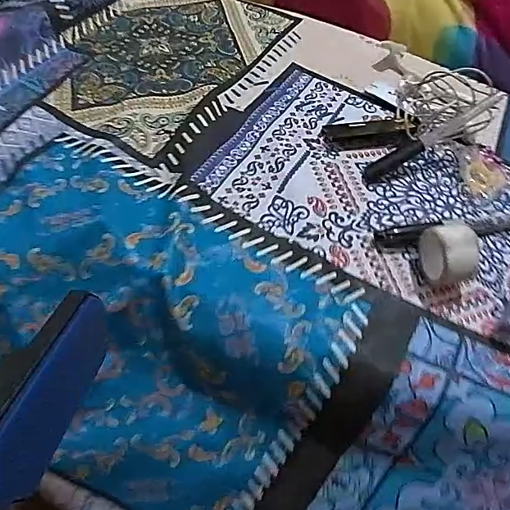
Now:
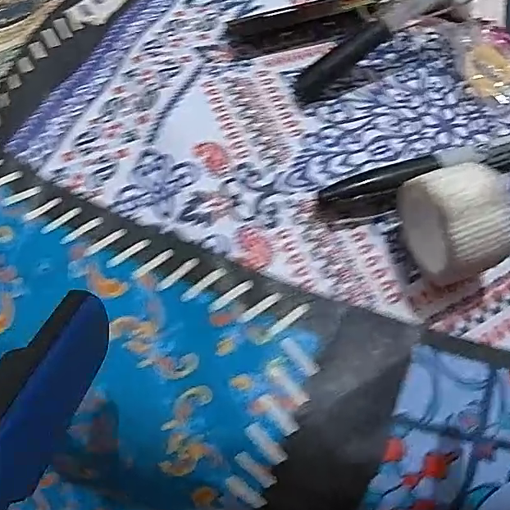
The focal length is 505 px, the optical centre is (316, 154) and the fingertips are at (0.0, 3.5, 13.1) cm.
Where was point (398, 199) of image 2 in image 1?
[418, 241]
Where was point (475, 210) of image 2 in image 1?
[460, 245]
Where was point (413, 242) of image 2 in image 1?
[424, 264]
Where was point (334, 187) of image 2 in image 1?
[383, 231]
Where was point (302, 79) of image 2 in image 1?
[368, 169]
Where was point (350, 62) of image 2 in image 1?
[397, 163]
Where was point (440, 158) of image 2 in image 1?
[444, 222]
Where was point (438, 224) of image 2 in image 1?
[440, 250]
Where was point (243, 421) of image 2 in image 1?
[328, 341]
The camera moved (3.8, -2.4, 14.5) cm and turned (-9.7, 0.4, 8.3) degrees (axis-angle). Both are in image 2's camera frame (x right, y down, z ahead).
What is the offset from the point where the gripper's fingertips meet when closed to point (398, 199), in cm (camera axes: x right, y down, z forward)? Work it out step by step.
In image 1: (418, 241)
Lens distortion: small
Without the rotation = (418, 241) rotated by (9.7, -0.4, -8.3) degrees = (418, 140)
Disparity in y = 140 - 199 = -59 px
Pixels from centre = 140 - 154 = -14 px
Depth = (focal length * move down - pixels from centre * move ahead) / disparity = (505 * (-2.4) - (-14) * 14.5) / (-59) = (-1212 - (-203)) / (-59) = -1009 / (-59) = 17.1 cm
Right of the camera = (x - centre x) * depth / focal length = (398 - 316) * 17.1 / 505 = 2.8 cm
Down from the camera = (y - centre y) * depth / focal length = (199 - 154) * 17.1 / 505 = 1.5 cm
From the fingertips = (right, down, depth) - fingertips = (2.8, 1.5, 17.1) - (0.0, 3.5, 13.1) = (2.8, -2.0, 4.0) cm
Between the fingers? no
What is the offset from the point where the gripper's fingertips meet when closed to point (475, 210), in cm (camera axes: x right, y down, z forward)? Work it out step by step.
In image 1: (460, 245)
Lens distortion: small
Without the rotation = (460, 245) rotated by (9.7, -0.4, -8.3) degrees = (460, 138)
Disparity in y = 138 - 210 = -72 px
Pixels from centre = 138 - 154 = -16 px
Depth = (focal length * move down - pixels from centre * move ahead) / disparity = (505 * (-2.4) - (-16) * 14.5) / (-72) = (-1212 - (-232)) / (-72) = -980 / (-72) = 13.6 cm
Right of the camera = (x - centre x) * depth / focal length = (475 - 316) * 13.6 / 505 = 4.3 cm
Down from the camera = (y - centre y) * depth / focal length = (210 - 154) * 13.6 / 505 = 1.5 cm
From the fingertips = (right, down, depth) - fingertips = (4.3, 1.5, 13.6) - (0.0, 3.5, 13.1) = (4.3, -2.0, 0.5) cm
Between the fingers? maybe
